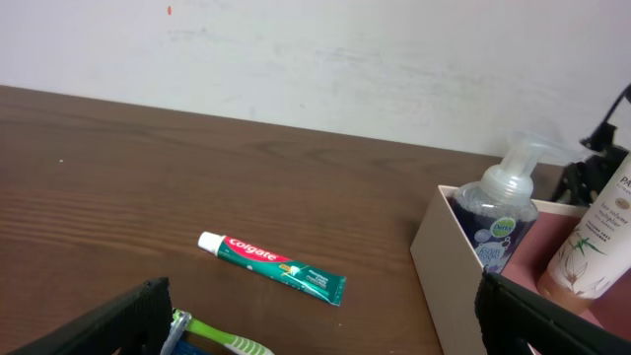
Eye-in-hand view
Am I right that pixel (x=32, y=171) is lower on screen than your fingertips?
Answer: no
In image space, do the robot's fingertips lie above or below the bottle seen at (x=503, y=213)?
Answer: below
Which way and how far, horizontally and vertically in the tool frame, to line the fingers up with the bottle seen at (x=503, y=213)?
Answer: right by 6.5 inches; down by 3.2 inches
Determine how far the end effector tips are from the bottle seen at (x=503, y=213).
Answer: around 9.9 inches
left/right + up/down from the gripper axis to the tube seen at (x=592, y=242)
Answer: right by 10.2 inches; down by 4.4 inches
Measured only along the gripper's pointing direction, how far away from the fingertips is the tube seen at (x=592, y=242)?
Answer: around 6.7 inches
